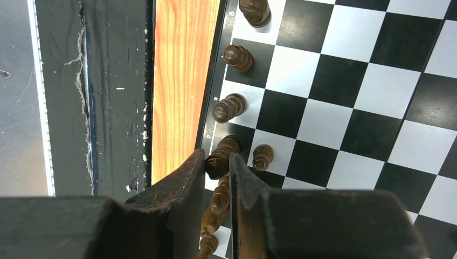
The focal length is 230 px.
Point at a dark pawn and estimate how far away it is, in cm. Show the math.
Position in the image: (229, 108)
Endpoints: (224, 99), (233, 117)
Span in pixels = sqrt((233 - 224)^2 + (117 - 99)^2) = 20 px
True span ≈ 1.3 cm
Distance = focal length * true span / span in pixels = 230 * 1.3 / 20 = 14.9 cm
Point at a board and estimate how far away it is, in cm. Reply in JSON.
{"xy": [346, 87], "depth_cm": 16.0}
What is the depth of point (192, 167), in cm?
11.1
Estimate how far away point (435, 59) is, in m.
0.144
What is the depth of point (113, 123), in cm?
23.2
